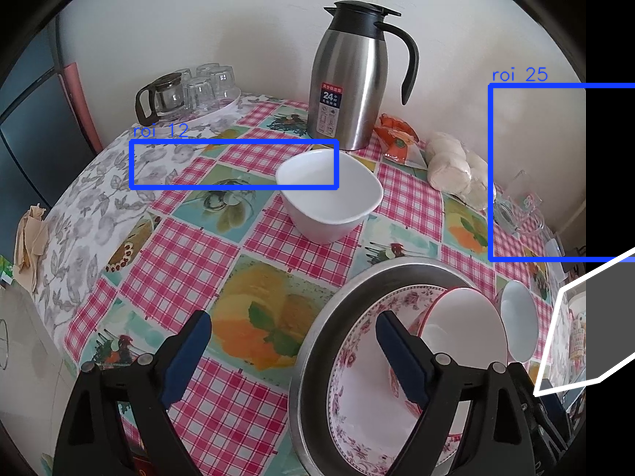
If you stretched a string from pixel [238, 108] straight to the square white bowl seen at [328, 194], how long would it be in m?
0.351 m
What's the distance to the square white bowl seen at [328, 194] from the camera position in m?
0.300 m
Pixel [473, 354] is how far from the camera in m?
0.159 m
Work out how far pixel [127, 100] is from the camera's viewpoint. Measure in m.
0.619 m
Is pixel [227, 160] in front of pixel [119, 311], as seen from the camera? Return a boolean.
false
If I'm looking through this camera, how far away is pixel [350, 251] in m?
0.265 m
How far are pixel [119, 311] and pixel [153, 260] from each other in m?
0.082 m
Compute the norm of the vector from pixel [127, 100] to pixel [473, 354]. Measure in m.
1.285 m
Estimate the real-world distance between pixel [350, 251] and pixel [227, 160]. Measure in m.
0.242 m
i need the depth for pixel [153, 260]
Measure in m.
0.247 m
